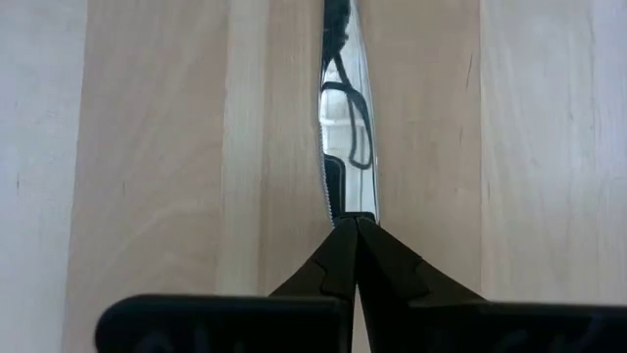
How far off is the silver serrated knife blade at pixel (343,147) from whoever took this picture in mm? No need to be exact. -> It's about 90 millimeters away.
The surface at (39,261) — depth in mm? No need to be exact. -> I'd estimate 88 millimeters.
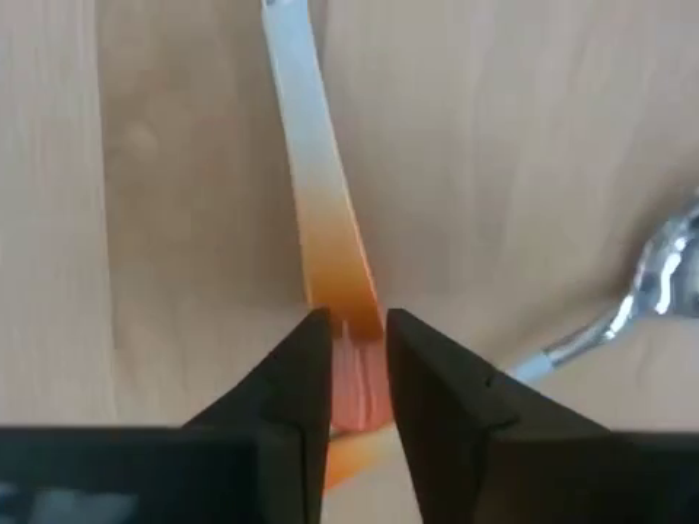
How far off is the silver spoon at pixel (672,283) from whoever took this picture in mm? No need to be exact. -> It's about 123 millimeters away.
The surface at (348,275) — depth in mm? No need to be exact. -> I'd estimate 115 millimeters.
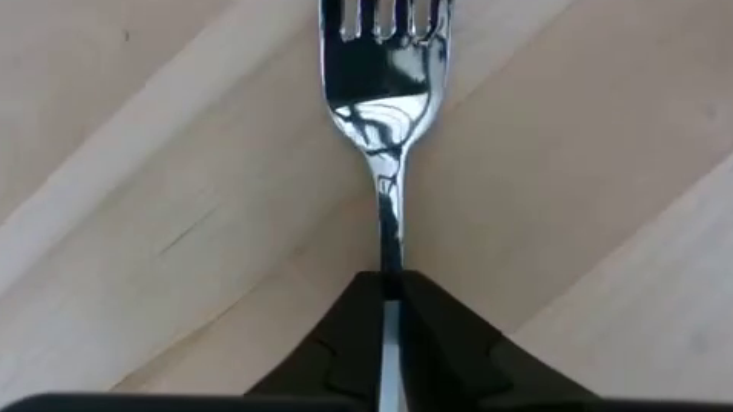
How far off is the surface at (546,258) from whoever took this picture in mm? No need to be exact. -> It's about 110 millimeters away.
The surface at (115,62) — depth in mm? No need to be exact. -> I'd estimate 91 millimeters.
